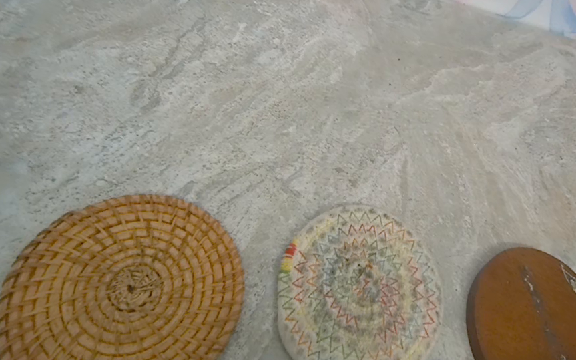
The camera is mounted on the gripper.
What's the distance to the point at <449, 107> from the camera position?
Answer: It's 38 cm away.
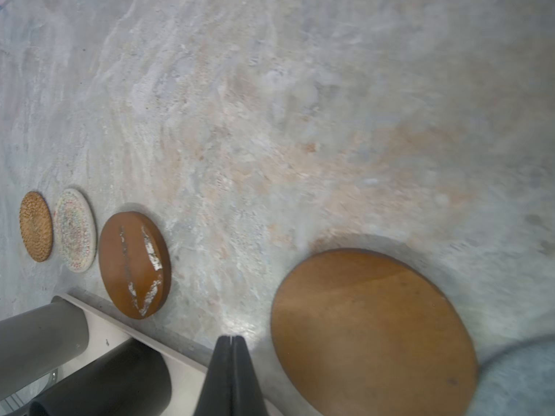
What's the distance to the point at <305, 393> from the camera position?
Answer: It's 18 cm away.
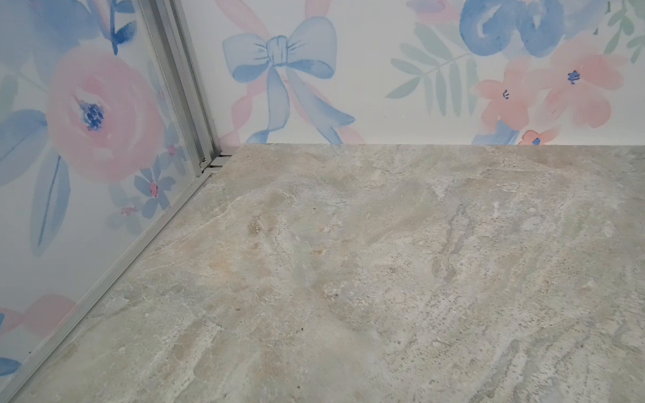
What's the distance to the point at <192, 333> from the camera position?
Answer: It's 25 cm away.
